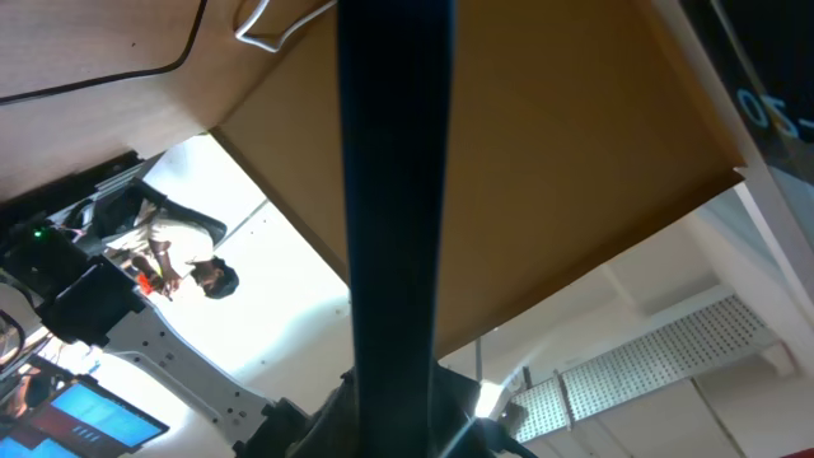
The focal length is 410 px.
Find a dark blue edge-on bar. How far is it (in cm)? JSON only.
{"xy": [394, 31], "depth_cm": 4.2}
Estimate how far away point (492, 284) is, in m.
1.003
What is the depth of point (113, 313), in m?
0.452
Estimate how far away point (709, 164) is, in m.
0.870
